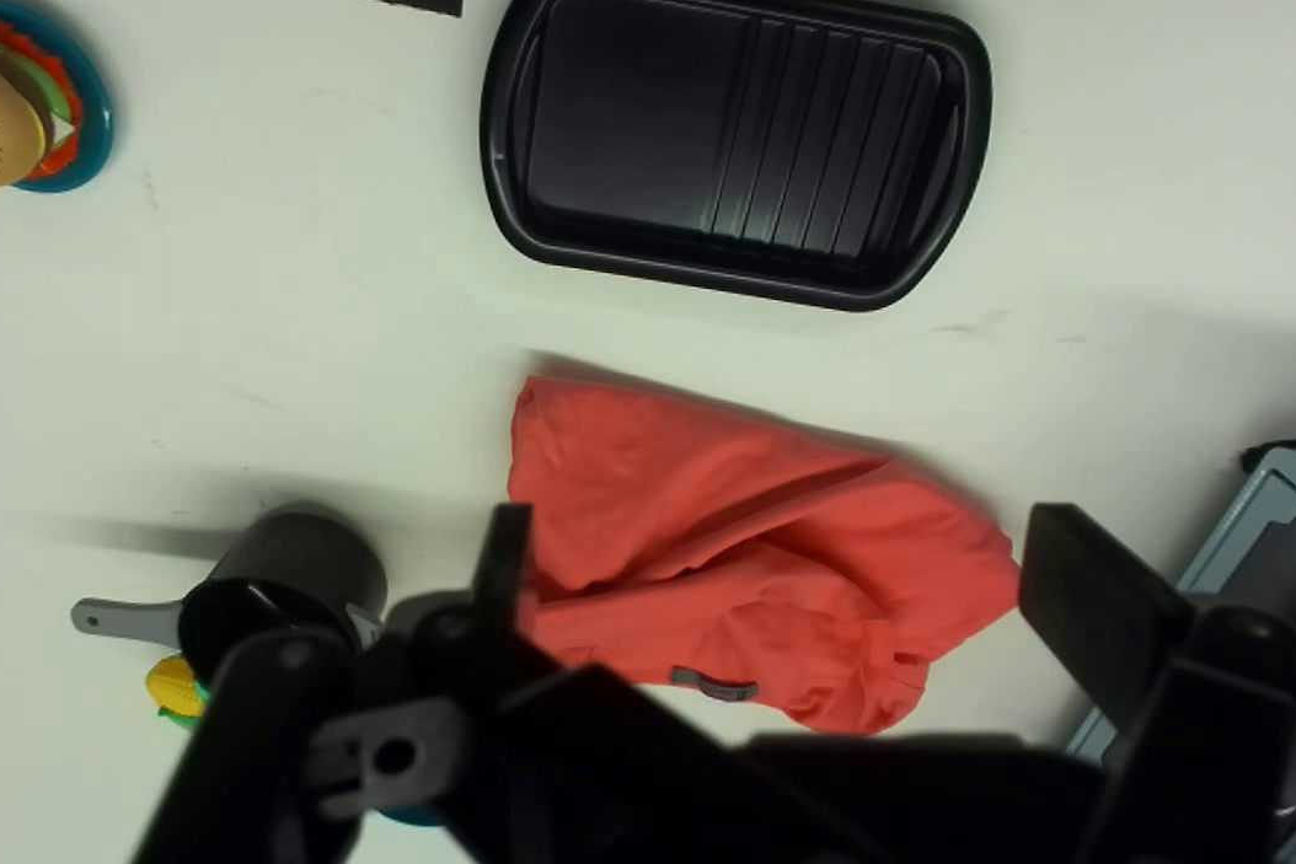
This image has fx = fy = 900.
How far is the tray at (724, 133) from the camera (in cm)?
46.3
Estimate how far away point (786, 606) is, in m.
0.593
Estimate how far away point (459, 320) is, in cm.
54.2
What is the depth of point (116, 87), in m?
0.481
